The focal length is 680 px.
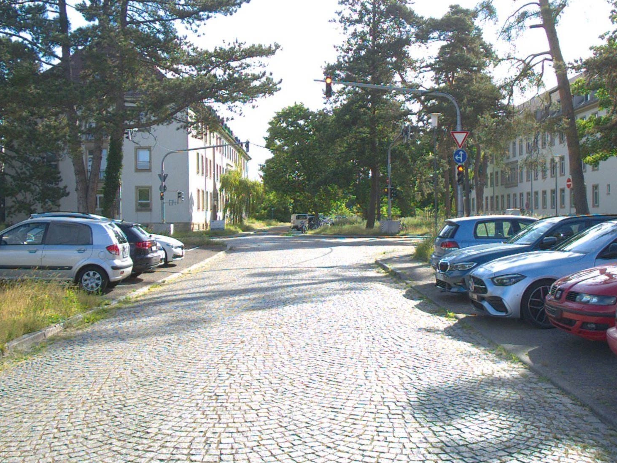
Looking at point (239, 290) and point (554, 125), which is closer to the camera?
point (239, 290)

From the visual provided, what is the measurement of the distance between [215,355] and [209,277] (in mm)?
10691

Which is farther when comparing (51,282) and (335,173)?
(335,173)

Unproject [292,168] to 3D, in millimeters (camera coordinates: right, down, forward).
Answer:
(-1650, -6086, 69163)

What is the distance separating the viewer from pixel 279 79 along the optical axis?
3321 cm

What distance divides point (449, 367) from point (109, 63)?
30387 mm

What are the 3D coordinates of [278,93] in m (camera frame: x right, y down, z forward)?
(-1.55, -6.70, 34.58)

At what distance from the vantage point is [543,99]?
34.0 metres

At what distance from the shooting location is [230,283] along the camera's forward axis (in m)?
16.1

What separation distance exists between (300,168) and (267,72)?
36692mm

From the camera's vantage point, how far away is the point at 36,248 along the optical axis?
13.9 m

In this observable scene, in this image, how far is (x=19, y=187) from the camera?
55.6 metres

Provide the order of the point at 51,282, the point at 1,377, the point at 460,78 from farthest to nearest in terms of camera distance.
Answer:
the point at 460,78, the point at 51,282, the point at 1,377

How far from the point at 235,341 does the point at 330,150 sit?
1990 inches

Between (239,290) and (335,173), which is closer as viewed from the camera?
(239,290)

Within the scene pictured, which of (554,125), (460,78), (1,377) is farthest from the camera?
(460,78)

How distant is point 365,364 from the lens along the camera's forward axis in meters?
7.09

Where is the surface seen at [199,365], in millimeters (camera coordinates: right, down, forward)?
(-1136, 1328, 7143)

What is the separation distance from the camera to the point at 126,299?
13.6 meters

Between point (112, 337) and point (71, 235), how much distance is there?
561 centimetres

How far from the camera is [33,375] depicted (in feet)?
22.8

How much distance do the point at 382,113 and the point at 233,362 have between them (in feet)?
178

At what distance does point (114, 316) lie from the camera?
37.7ft
